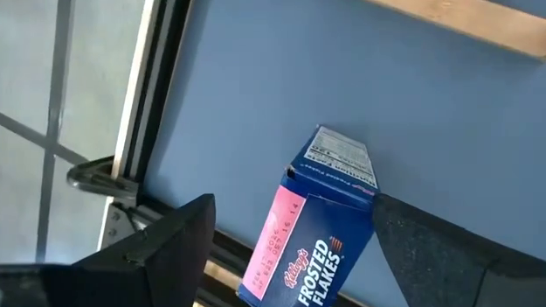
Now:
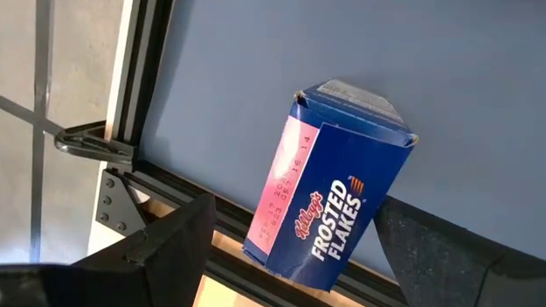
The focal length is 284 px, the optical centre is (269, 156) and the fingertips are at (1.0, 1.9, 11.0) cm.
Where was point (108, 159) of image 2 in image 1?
[115, 195]
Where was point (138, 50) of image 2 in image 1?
[147, 88]
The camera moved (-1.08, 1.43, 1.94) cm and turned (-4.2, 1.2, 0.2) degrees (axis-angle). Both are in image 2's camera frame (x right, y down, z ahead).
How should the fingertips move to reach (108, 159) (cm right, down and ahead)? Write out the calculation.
In image 1: (115, 195)
Lens distortion: small
Corrected for the turn = (115, 195) rotated by (4.2, -1.2, -0.2) degrees = (109, 175)
Parallax in y = 175 − 159 = 16 px
Pixels from centre = 175 − 156 = 19 px
Depth = (focal length × move down − pixels from centre × move ahead) ÷ parallax = (284 × 1.43 − 19 × 1.94) ÷ 16 = (406.12 − 36.86) ÷ 16 = 369.26 ÷ 16 = 23.1 cm
Right of the camera = (x − centre x) × depth ÷ focal length = (108 − 269) × 23.1 ÷ 284 = -13.1 cm
Down from the camera = (y − centre y) × depth ÷ focal length = (159 − 156) × 23.1 ÷ 284 = 0.2 cm
From the fingertips = (right, down, depth) − fingertips = (-13.1, 0.2, 23.1) − (1.0, 1.9, 11.0) = (-14.1, -1.7, 12.1) cm
Would the fingertips close on that exact spot? no
